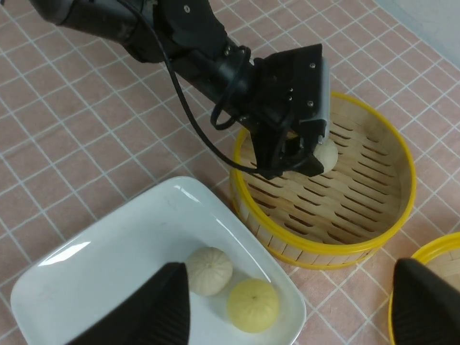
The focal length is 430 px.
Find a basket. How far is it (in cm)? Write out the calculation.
Position in the image: (323, 218)
Edge pixels: (261, 243), (400, 136)
Apparent span = sqrt((400 - 261)**2 + (243 - 136)**2) = 175 px
Actual span ~ 22.7 cm
Distance from the camera = focal length * actual span / apparent span = 430 * 22.7 / 175 = 55.8 cm
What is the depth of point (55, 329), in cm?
44.9
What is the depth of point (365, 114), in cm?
58.2
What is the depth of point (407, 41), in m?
0.746
